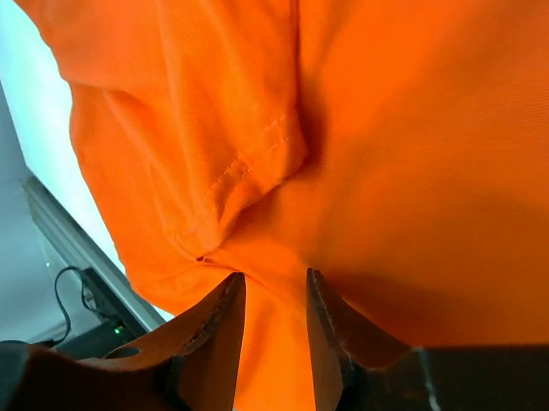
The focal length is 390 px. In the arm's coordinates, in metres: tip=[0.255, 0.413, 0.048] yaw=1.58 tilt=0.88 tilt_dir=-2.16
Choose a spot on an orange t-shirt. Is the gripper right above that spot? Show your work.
Orange t-shirt: at (394, 144)
Where the gripper would land: (307, 262)
Offset right in the image ≈ 0.036 m
Offset up in the image ≈ 0.055 m
Image right, in the arm's axes = (cos(yaw), sin(yaw)) = (cos(1.58), sin(1.58)) = (-0.009, 1.000)
Image up, in the arm's axes = (-sin(yaw), cos(yaw)) = (-1.000, -0.009)
Move = offset right × image right + offset up × image up = 0.036 × (-0.009, 1.000) + 0.055 × (-1.000, -0.009) = (-0.055, 0.036) m
Goal = tip + move = (0.255, 0.413) + (-0.055, 0.036) = (0.200, 0.449) m
Distance to move = √((-0.055)² + 0.036²) = 0.066 m
Lined up (within 0.02 m)? 0.066 ≥ 0.02, so no
